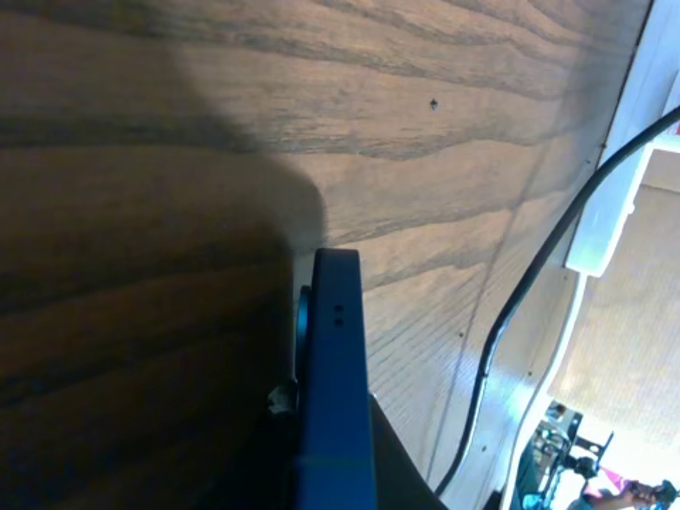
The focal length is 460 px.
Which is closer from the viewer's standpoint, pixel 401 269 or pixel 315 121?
pixel 315 121

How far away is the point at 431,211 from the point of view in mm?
125

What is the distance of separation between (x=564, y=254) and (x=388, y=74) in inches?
11.96

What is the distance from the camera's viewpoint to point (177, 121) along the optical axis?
54mm

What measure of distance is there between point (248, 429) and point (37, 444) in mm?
41

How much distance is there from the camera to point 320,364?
0.066 m

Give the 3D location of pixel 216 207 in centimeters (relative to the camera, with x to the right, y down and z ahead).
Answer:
(-1.7, -0.7, 6.3)

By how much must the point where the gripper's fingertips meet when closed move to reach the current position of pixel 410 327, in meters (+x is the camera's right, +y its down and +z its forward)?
(0.025, -0.012, 0.046)

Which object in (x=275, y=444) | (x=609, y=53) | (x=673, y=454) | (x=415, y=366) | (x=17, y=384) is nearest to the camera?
(x=17, y=384)

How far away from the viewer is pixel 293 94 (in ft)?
0.224

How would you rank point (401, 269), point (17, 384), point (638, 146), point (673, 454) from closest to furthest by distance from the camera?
point (17, 384)
point (401, 269)
point (638, 146)
point (673, 454)

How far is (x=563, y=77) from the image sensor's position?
186 mm

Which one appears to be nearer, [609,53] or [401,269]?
[401,269]

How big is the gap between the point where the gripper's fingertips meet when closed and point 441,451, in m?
0.164

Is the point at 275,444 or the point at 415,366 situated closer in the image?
the point at 275,444

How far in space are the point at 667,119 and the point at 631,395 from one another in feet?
2.096

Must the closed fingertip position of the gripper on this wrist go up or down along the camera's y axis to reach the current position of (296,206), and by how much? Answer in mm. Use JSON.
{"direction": "up", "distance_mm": 42}

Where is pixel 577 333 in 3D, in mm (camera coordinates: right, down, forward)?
(385, 128, 758)

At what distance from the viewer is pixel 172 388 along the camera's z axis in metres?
0.068

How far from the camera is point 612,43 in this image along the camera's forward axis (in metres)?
0.240

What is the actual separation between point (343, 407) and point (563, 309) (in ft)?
1.403

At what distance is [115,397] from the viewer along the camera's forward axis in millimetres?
60

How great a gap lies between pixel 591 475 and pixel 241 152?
2.411 meters

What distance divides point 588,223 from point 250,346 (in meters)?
0.325

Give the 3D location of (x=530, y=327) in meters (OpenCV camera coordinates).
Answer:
(0.138, 0.053, 0.337)

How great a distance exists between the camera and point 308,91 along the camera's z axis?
2.79 inches

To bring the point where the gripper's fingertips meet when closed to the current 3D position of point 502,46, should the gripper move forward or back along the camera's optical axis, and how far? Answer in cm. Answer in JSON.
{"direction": "forward", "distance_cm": 3.1}
